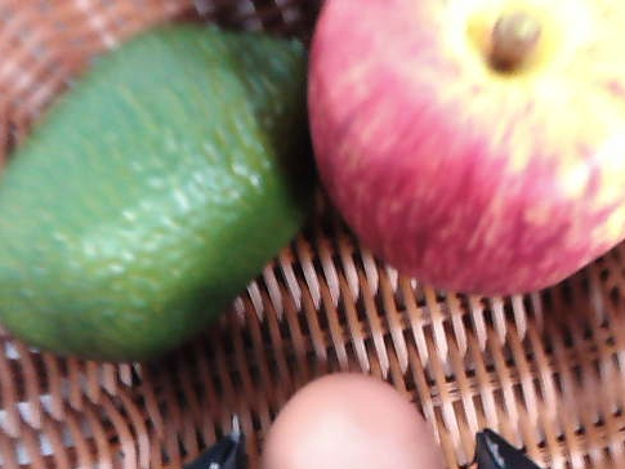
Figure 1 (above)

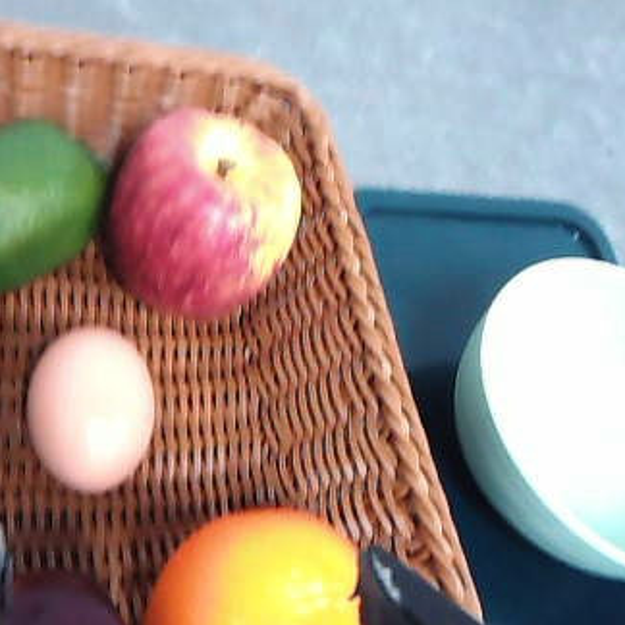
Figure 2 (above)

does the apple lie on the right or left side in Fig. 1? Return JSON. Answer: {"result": "right"}
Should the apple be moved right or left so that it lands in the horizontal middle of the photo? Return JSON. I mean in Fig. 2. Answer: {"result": "right"}
